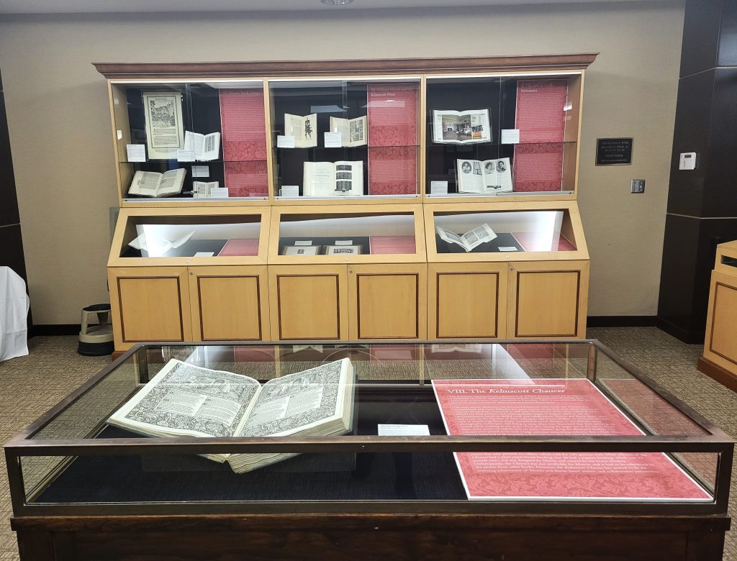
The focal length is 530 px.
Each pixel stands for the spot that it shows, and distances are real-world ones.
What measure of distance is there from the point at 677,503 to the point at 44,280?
4981 millimetres

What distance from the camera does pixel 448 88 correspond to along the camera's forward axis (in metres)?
3.94

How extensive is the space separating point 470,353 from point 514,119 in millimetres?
2698

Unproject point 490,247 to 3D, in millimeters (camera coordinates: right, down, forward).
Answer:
(916, -246, 3959)

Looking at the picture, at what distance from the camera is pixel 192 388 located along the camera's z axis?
157 centimetres

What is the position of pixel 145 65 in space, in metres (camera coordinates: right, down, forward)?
(-1.58, -1.52, 3.72)

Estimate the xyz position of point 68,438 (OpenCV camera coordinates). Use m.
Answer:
(-0.68, 0.36, 1.19)

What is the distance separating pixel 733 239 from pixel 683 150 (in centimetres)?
81

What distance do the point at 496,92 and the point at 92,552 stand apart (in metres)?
3.80

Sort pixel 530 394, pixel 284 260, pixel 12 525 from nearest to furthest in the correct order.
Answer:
pixel 12 525
pixel 530 394
pixel 284 260

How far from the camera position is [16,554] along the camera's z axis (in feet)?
6.44

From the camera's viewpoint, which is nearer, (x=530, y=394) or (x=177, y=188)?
(x=530, y=394)

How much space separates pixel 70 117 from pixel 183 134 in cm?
112

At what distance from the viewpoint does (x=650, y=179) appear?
447 cm

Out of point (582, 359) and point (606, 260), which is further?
point (606, 260)

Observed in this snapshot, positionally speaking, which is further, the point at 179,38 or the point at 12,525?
the point at 179,38

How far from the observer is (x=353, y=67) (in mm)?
3768

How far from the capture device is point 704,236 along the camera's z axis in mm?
4043

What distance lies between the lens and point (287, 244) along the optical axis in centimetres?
401

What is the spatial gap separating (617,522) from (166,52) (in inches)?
178

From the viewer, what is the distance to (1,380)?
3670 mm

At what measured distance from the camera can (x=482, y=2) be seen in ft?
13.5

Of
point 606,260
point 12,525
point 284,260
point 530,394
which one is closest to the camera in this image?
point 12,525
